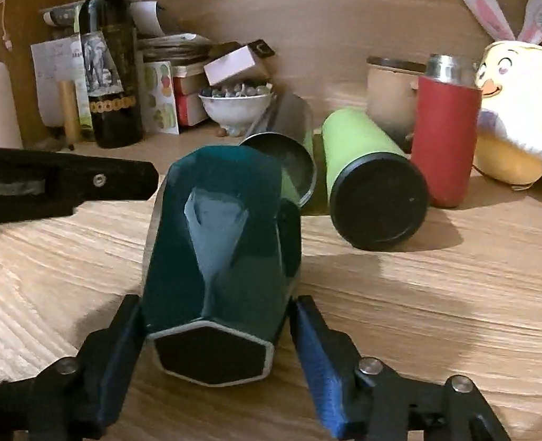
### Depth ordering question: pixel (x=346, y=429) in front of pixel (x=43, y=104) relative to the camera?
Yes.

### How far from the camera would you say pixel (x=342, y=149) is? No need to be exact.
Approximately 21 centimeters.

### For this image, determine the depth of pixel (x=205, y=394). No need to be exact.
Approximately 12 centimeters.

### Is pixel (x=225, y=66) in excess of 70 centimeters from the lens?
No.

